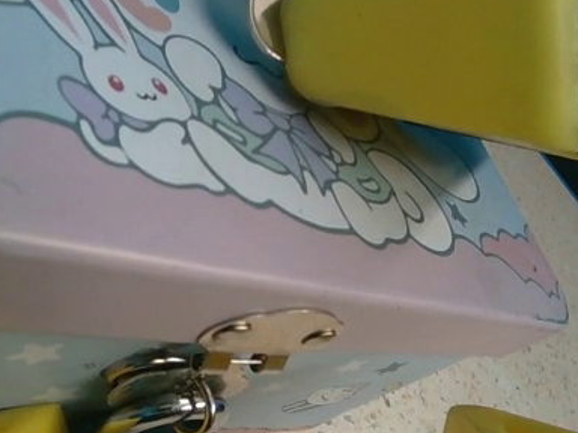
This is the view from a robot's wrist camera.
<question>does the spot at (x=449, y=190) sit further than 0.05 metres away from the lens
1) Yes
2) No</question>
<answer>1)</answer>
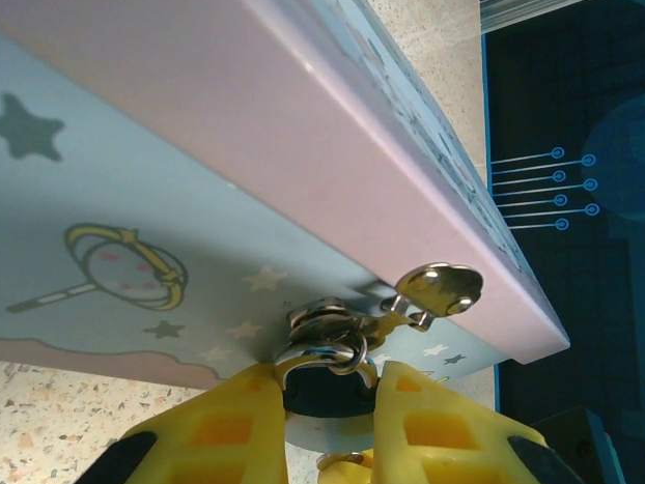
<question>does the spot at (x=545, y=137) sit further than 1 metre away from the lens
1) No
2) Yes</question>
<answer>1)</answer>
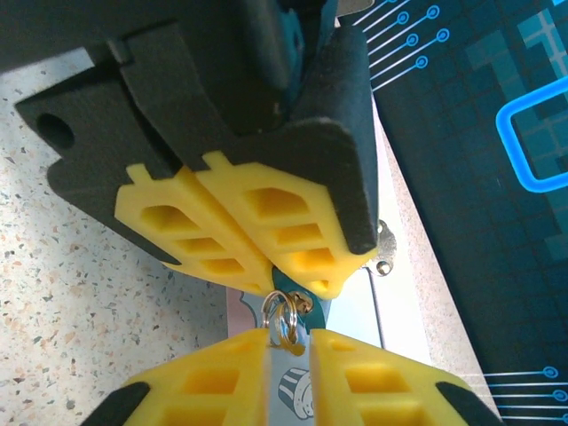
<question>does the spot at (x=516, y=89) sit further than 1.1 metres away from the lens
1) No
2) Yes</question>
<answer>1)</answer>
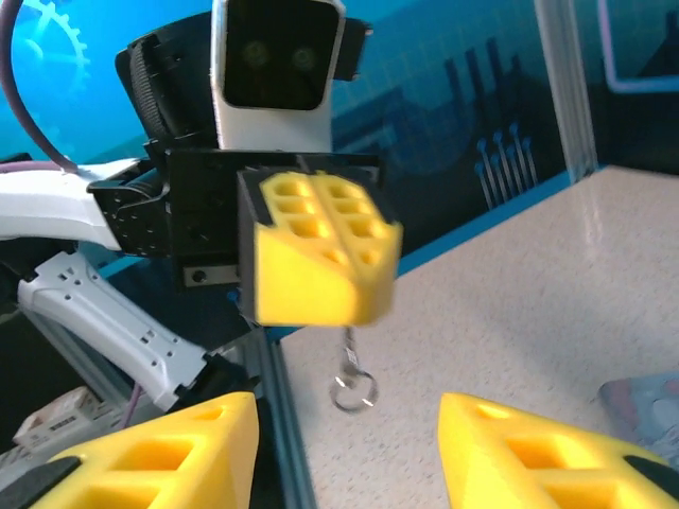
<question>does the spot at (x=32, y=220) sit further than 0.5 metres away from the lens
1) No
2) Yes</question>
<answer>1)</answer>
